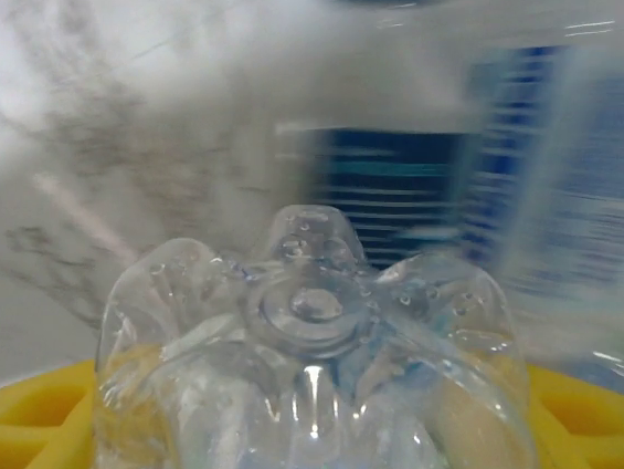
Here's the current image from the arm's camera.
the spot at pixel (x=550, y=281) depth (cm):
21.1
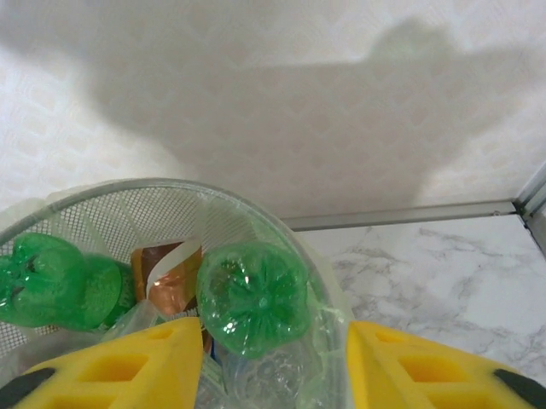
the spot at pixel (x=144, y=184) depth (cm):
26.3
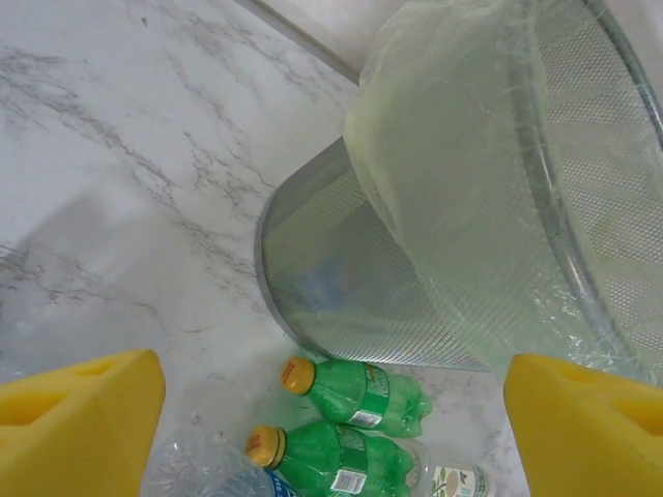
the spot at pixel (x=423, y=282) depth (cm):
22.7
